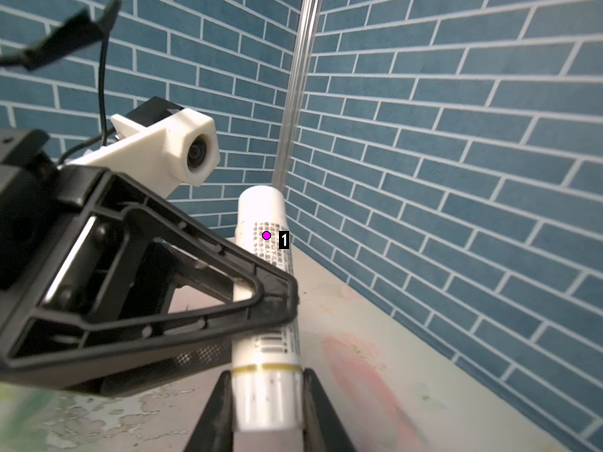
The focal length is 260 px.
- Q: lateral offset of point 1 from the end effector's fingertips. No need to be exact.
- Right 2 millimeters
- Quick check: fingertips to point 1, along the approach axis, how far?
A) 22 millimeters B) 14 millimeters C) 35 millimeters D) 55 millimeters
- C)
